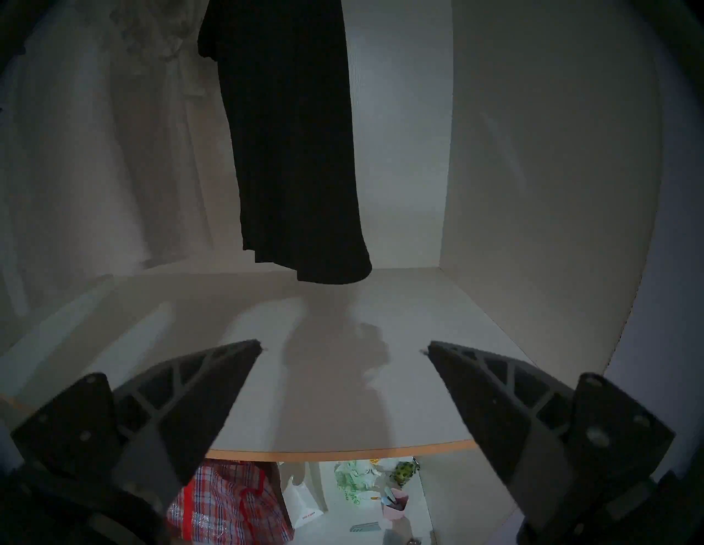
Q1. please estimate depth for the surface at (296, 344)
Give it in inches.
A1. ~17.5in.

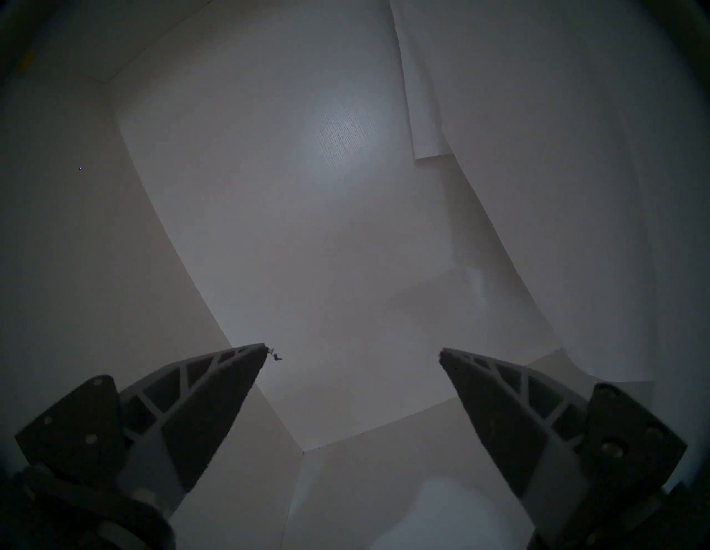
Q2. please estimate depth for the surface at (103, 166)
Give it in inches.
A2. ~15.6in.

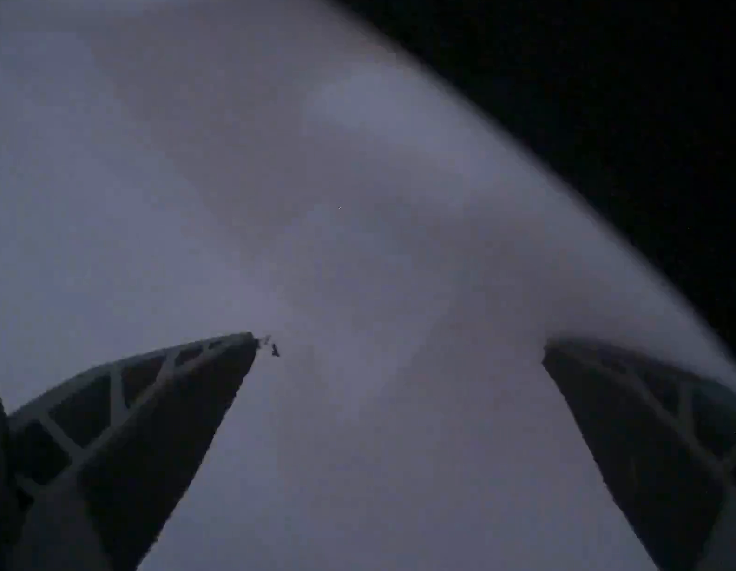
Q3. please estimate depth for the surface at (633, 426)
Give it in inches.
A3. ~3.3in.

